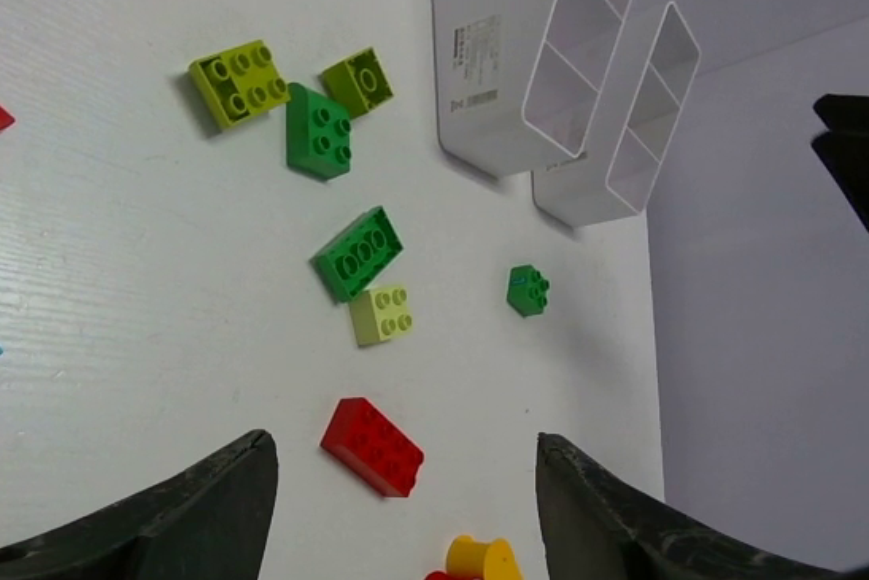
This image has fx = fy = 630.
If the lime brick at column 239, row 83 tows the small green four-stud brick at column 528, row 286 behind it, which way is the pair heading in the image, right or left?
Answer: left
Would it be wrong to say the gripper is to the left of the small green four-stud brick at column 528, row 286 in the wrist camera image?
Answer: no
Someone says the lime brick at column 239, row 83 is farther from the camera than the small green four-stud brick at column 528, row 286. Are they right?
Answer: no
